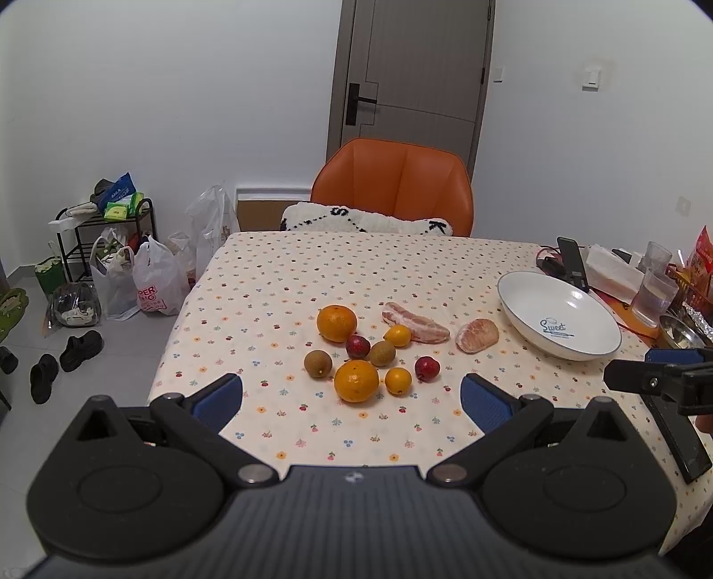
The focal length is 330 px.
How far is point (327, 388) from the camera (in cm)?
30.2
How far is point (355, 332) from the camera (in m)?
0.380
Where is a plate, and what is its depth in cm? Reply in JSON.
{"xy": [555, 316], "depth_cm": 44.0}
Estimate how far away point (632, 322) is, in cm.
46.4
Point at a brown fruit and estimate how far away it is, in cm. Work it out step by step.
Position in the image: (317, 362)
Opposite edges: (312, 351), (324, 376)
Size in the image = sqrt((324 - 312)^2 + (376 - 351)^2) = 28 px
Physical size ≈ 2.7 cm
Distance = focal length * physical size / size in the image = 330 * 2.7 / 28 = 31.8 cm
